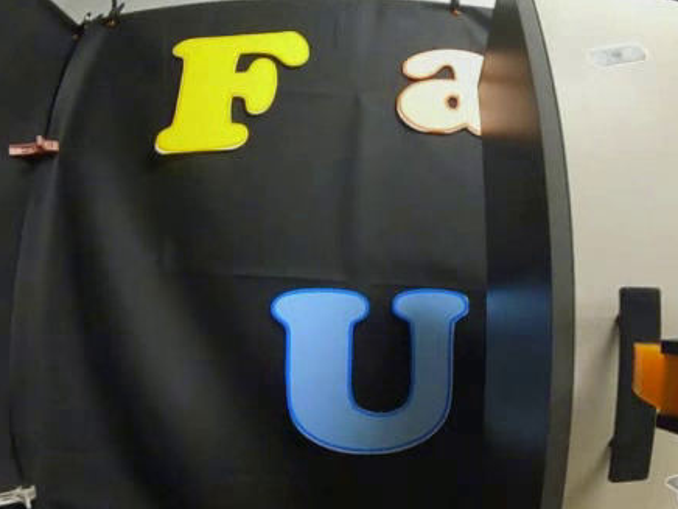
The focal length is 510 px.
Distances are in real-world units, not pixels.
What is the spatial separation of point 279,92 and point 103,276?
495 millimetres

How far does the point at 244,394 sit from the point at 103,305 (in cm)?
30.7

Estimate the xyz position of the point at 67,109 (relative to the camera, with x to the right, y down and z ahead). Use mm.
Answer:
(-561, -365, 895)

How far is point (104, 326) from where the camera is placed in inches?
31.09

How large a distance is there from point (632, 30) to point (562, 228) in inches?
9.37

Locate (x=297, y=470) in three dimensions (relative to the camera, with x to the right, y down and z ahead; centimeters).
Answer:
(-7.0, 39.5, 73.2)

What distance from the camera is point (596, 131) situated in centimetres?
33.8

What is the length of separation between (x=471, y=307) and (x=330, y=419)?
30.6 centimetres

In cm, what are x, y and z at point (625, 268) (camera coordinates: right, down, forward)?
(20.4, 0.5, 31.4)

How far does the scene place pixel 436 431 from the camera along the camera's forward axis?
730 mm

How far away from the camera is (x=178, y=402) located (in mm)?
766

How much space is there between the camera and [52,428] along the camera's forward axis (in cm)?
73.0

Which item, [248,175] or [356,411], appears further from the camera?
[248,175]

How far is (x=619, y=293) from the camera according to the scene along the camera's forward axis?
29.0 cm

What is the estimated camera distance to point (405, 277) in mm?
797

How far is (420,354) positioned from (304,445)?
0.832 ft

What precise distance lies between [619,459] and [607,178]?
228mm

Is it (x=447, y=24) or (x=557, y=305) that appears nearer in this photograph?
(x=557, y=305)

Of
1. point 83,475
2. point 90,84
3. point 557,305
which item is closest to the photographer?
point 557,305

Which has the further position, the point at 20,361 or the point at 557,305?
the point at 20,361

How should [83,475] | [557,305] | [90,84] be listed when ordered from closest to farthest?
[557,305], [83,475], [90,84]

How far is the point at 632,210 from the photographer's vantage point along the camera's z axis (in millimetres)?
321

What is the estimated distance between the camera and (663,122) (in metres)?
0.328
